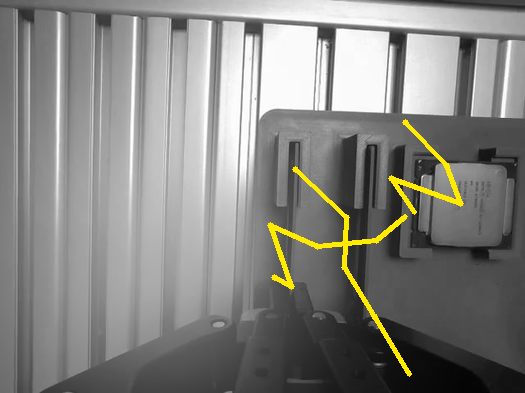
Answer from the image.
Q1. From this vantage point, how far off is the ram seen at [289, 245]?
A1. I'd say 16.5 cm.

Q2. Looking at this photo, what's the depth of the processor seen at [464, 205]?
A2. About 16.0 cm from the camera.

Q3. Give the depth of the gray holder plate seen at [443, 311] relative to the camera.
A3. About 17.7 cm.

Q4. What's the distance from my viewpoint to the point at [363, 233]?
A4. Somewhere near 16.4 cm.

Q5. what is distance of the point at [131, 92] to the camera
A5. Roughly 17.4 cm.

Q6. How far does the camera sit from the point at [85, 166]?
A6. It's roughly 17.5 cm from the lens.

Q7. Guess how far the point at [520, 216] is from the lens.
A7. It's roughly 16.5 cm from the lens.

